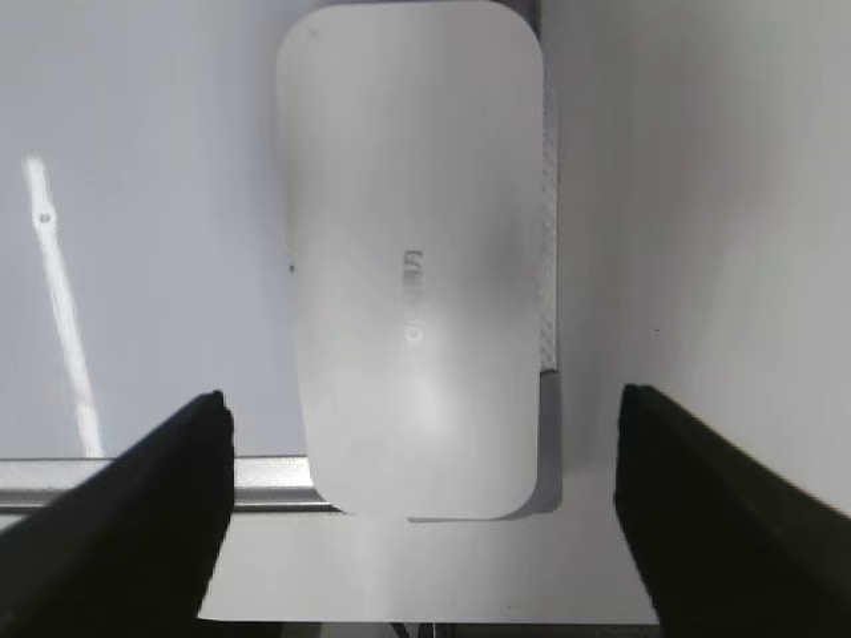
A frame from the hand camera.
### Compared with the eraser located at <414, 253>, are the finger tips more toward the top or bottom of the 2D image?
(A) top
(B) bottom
B

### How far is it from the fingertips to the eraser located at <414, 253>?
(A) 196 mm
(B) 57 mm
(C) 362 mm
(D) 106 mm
B

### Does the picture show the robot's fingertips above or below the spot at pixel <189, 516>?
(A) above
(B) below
A

